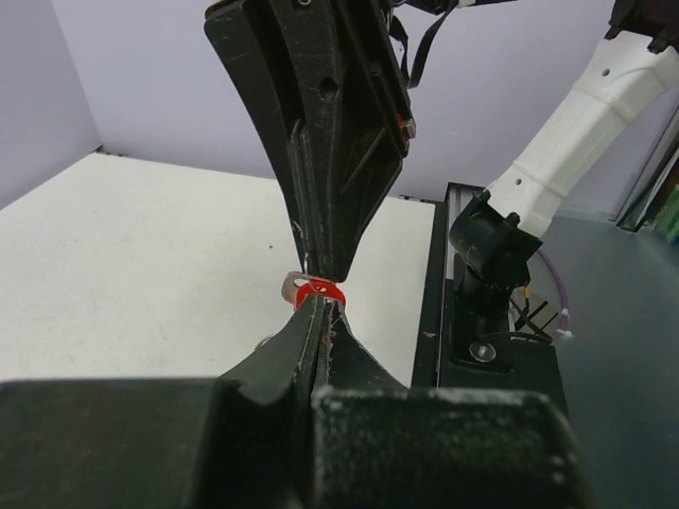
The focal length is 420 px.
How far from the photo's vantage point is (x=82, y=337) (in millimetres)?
495

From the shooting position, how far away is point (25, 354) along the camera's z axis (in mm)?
475

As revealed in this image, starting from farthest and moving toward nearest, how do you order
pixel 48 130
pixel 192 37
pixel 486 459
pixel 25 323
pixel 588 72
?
pixel 48 130 > pixel 192 37 > pixel 25 323 > pixel 588 72 > pixel 486 459

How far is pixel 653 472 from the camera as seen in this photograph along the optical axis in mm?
389

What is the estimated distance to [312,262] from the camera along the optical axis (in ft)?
0.609

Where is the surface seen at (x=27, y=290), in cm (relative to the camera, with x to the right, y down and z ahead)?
(-41.7, 4.1, 55.4)

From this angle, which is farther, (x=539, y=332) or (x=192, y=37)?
(x=192, y=37)

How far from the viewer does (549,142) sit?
1.316 feet

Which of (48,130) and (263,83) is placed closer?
(263,83)

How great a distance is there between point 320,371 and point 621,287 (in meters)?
0.645

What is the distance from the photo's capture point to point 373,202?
0.658ft

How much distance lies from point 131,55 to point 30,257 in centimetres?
41.4

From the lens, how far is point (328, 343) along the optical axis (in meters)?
0.100

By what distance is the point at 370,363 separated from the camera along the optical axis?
8.9 centimetres

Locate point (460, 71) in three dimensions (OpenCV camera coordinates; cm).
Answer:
(19.6, -29.7, 65.6)

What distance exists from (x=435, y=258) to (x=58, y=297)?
0.524 m

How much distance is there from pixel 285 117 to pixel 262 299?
395mm
